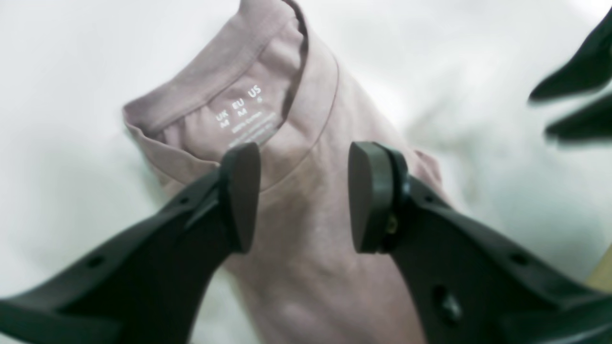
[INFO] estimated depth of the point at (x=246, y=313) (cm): 19.7
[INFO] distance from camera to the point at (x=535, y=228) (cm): 20.0
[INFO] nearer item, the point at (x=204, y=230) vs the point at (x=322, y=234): point at (x=204, y=230)
